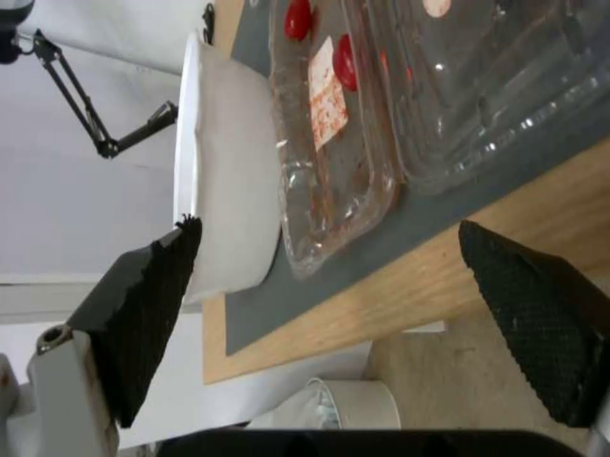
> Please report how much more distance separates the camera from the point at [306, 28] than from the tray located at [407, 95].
approx. 105 millimetres
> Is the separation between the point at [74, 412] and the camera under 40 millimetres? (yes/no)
no
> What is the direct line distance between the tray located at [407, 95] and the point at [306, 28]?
approx. 140 millimetres
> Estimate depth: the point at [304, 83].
approx. 261 millimetres
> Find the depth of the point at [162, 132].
approx. 1108 millimetres
